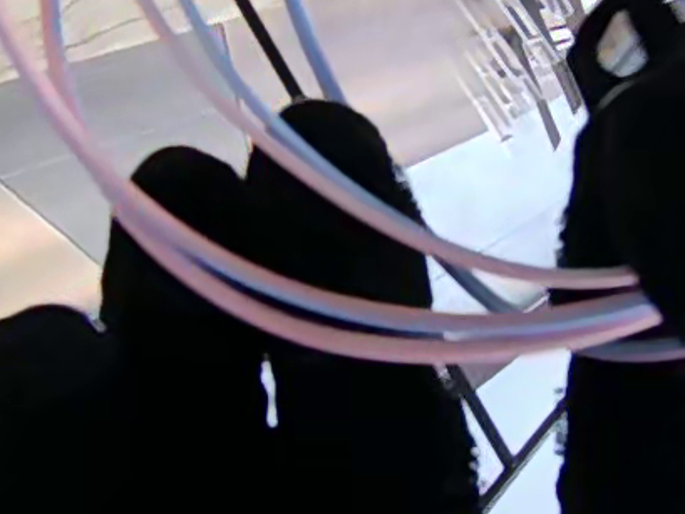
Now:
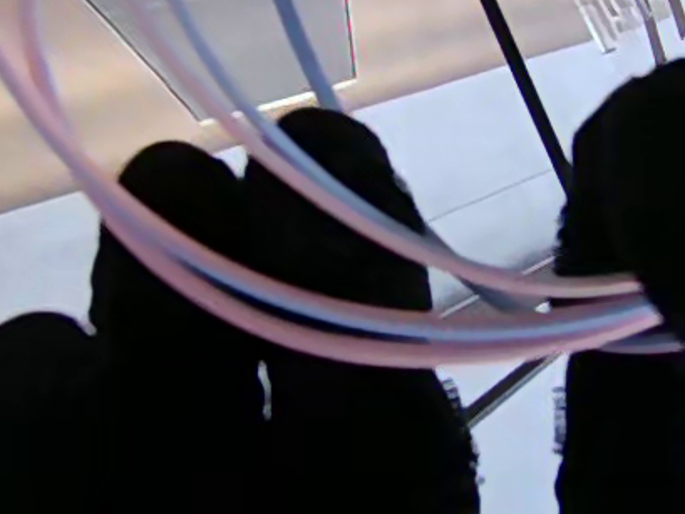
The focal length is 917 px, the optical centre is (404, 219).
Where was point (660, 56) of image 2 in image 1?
[555, 135]
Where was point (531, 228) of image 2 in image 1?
hidden
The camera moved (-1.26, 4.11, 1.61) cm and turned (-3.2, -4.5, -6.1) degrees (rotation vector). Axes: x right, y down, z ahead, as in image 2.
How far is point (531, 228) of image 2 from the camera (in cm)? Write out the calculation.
In image 1: hidden, so can't triangulate
Depth by eye ~ 66.8 cm
